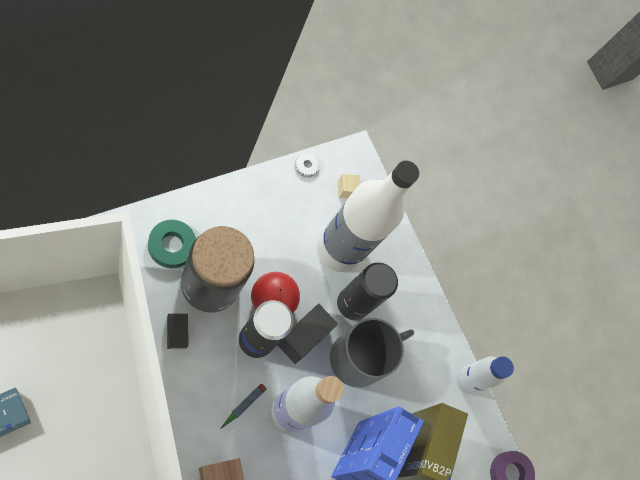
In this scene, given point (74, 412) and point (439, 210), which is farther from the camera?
point (439, 210)

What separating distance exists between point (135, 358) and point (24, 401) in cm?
15.2

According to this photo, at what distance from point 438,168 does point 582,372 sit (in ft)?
2.419

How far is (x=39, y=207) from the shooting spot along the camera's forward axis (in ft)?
5.606

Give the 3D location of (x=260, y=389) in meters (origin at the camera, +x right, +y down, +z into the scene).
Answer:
(-0.084, 0.212, 1.137)

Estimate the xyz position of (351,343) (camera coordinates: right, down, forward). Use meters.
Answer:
(0.047, 0.155, 1.201)

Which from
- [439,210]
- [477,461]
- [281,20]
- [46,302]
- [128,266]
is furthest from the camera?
[439,210]

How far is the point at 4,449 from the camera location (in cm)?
103.8

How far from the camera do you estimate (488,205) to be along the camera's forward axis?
2.456 meters

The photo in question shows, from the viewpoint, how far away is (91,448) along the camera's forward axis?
41.91 inches

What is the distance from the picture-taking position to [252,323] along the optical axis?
3.454 ft

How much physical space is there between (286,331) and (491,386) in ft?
1.063

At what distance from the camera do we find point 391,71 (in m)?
2.526

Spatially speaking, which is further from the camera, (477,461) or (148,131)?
(148,131)

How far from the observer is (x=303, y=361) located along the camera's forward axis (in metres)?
1.178

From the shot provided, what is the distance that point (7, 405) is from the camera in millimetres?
1017

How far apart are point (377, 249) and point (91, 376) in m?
0.470
